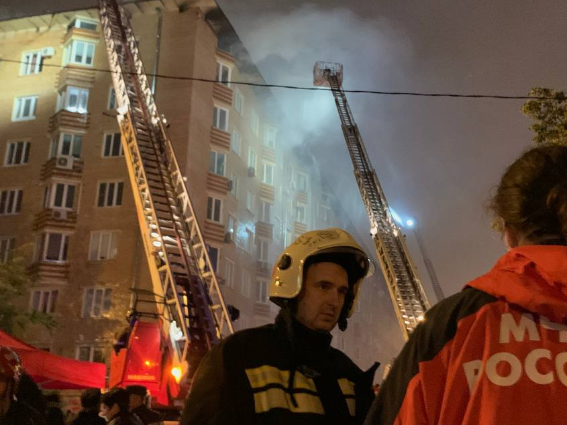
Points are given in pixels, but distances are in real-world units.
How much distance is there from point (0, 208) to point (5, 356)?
87.2 ft

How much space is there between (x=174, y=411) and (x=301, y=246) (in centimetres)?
791

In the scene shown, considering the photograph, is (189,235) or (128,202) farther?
(128,202)

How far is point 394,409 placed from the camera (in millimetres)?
1327

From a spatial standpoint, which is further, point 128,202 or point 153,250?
point 128,202

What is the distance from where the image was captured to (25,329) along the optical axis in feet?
75.5

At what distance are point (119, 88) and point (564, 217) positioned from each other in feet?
61.0

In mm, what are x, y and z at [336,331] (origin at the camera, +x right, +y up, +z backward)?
(3447, -7726, -38274)

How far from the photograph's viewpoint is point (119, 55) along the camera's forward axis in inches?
795

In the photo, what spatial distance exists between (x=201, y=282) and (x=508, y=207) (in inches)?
514

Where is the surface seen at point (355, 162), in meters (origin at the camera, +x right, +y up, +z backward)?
(3.21, 2.20, -26.20)

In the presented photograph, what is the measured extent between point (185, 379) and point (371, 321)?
139ft

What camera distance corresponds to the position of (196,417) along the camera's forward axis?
228 cm

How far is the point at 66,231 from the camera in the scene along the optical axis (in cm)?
2618

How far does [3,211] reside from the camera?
27783mm

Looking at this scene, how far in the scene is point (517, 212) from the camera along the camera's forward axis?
4.94 ft

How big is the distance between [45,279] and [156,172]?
11.5 metres

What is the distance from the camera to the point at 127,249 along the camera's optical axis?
2502 centimetres

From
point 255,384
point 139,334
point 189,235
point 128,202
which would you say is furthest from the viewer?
point 128,202

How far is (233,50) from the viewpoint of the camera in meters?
30.4

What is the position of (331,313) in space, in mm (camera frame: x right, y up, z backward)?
(223, -470, -2750)

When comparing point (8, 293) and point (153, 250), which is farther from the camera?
point (8, 293)

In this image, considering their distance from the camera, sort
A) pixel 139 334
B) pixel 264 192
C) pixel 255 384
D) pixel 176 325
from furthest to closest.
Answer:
pixel 264 192 → pixel 176 325 → pixel 139 334 → pixel 255 384
